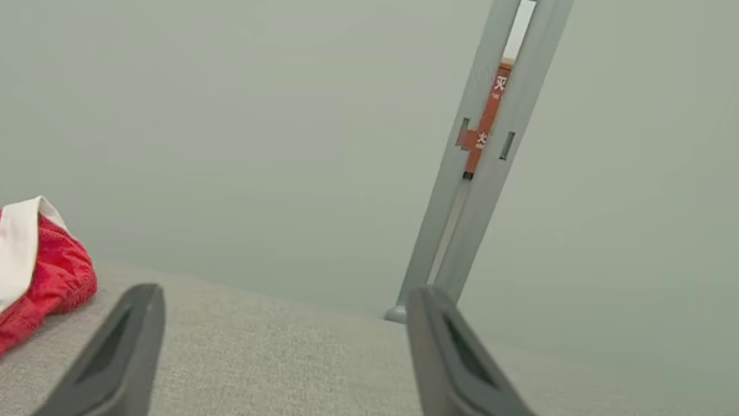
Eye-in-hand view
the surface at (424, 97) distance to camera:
77.5 cm
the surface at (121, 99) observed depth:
73.2 cm
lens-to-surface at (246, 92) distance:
74.8 cm
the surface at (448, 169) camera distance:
80.4 cm
